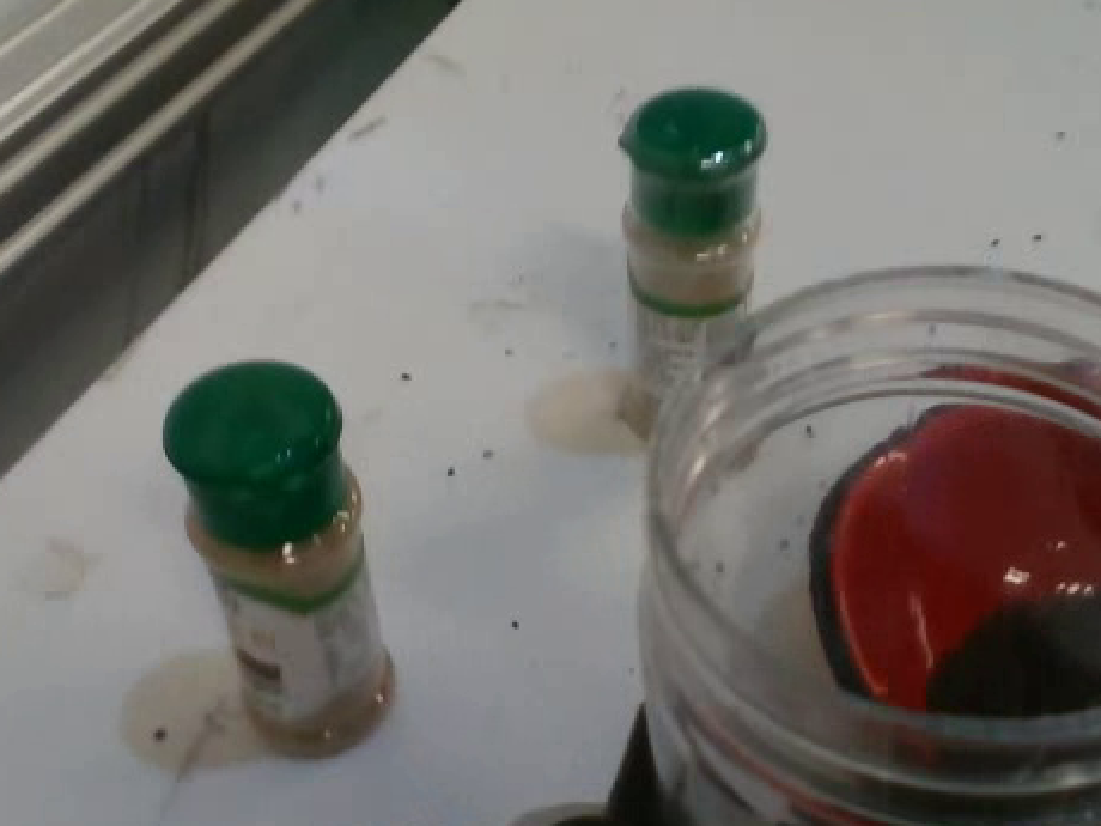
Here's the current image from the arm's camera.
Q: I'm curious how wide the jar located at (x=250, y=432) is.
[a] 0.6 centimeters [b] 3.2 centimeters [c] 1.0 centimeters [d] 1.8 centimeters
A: b
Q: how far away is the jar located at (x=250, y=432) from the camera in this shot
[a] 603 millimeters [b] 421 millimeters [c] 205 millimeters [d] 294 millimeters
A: d
